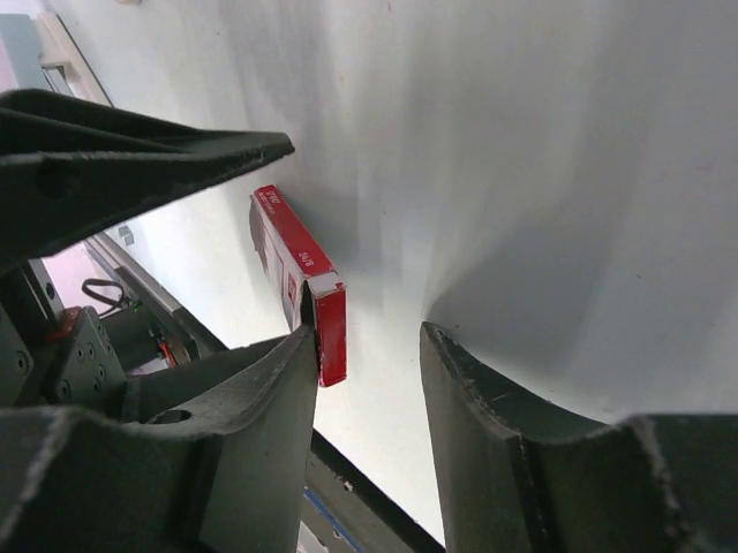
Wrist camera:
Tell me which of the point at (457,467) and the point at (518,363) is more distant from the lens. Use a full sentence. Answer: Of the two, the point at (457,467) and the point at (518,363), the farther is the point at (518,363).
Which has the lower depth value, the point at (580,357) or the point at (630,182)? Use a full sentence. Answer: Of the point at (580,357) and the point at (630,182), the lower depth value goes to the point at (630,182).
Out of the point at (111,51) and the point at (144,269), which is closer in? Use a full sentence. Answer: For the point at (111,51) versus the point at (144,269), closer to the camera is the point at (111,51).
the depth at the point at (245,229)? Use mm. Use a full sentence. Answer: From the viewpoint of this photo, the point at (245,229) is 224 mm away.
